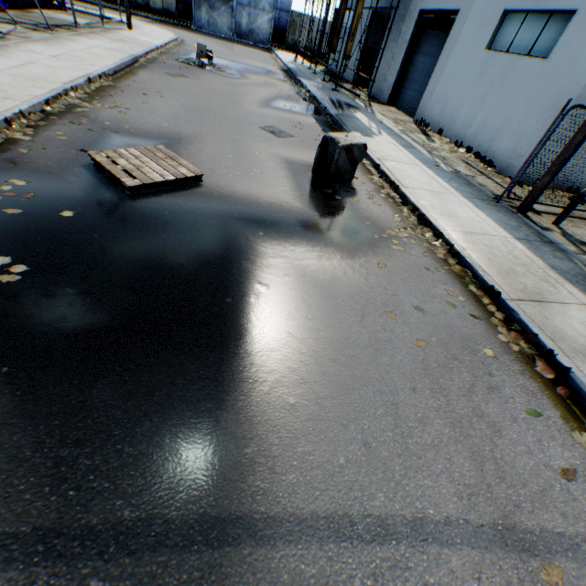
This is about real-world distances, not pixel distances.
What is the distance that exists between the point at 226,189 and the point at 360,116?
32.0 feet

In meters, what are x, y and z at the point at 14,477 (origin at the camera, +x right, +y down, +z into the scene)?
(-1.69, 1.12, 1.78)

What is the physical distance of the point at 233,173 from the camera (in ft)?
18.9

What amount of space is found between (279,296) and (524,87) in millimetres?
10927

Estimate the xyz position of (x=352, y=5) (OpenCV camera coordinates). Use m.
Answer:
(4.55, -21.84, 22.22)

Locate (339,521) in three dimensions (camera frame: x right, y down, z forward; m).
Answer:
(0.31, 1.53, 1.96)

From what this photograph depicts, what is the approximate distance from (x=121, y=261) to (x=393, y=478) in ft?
11.2

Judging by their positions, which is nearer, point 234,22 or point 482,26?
point 482,26

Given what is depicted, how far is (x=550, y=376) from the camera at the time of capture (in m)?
3.35

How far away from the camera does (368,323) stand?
342 cm

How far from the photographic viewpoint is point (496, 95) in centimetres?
976

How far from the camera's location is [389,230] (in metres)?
5.31

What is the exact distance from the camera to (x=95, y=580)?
1549 mm

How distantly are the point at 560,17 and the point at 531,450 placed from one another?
38.8ft

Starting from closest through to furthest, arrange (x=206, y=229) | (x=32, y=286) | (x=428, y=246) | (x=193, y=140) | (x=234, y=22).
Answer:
(x=32, y=286) → (x=206, y=229) → (x=428, y=246) → (x=193, y=140) → (x=234, y=22)

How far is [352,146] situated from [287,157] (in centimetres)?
180

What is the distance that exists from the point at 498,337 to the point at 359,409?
2.35 meters

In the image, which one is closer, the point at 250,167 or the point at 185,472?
the point at 185,472

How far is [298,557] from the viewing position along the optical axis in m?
1.78

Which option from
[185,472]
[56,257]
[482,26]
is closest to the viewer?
[185,472]

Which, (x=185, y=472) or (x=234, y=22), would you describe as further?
(x=234, y=22)

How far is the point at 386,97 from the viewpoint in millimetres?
16641

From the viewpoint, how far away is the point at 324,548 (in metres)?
1.84
